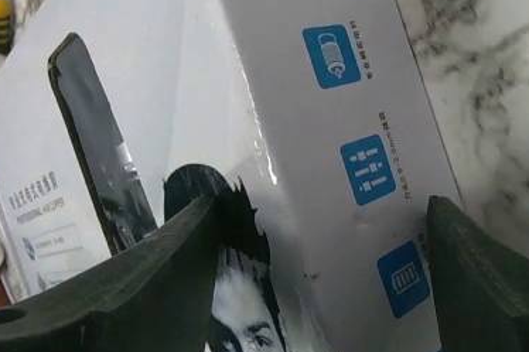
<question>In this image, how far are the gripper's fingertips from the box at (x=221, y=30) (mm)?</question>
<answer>55</answer>
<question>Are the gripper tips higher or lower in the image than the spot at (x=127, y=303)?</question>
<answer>higher</answer>
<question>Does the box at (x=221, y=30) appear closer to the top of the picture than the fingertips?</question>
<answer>yes</answer>
